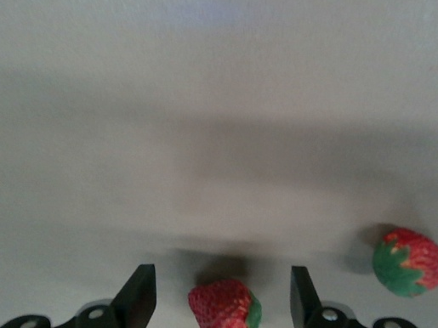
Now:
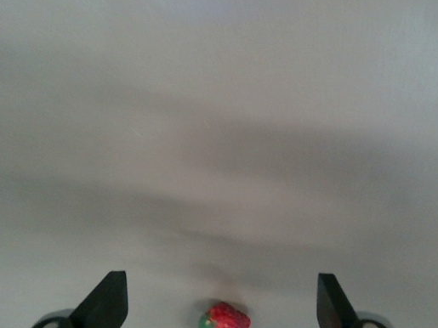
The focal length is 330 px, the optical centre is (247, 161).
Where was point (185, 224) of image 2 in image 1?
[350, 111]
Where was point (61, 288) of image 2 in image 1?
[177, 221]
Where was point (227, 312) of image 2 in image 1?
[414, 237]
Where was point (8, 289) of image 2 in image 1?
[109, 226]
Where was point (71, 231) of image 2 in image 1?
[190, 135]
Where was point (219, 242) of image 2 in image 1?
[396, 136]
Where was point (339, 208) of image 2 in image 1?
out of view
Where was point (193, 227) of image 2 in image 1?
[361, 115]
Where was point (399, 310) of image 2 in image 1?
out of view
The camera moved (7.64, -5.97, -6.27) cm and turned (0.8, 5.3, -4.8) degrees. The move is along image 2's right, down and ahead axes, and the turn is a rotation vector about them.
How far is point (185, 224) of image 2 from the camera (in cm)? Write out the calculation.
Match in image 1: (350, 111)
Lens distortion: small
With the camera's turn undone = (350, 111) rotated by (-0.8, -5.3, 4.8) degrees = (321, 124)
Disparity in x = 321 - 185 = 136 px
Pixels from centre = 321 - 247 = 74 px
Depth = (focal length * move right - pixels from centre * move ahead) / disparity = (330 * 7.64 - 74 * (-6.27)) / 136 = (2521.2 - (-463.98)) / 136 = 2985.18 / 136 = 21.9 cm
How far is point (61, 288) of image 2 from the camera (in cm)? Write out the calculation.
Match in image 1: (177, 221)
Lens distortion: small
With the camera's turn undone = (177, 221) rotated by (-0.8, -5.3, 4.8) degrees = (139, 220)
Disparity in x = 139 - 61 = 78 px
Pixels from centre = 139 - 247 = -108 px
Depth = (focal length * move right - pixels from centre * move ahead) / disparity = (330 * 7.64 - (-108) * (-6.27)) / 78 = (2521.2 - 677.16) / 78 = 1844.04 / 78 = 23.6 cm
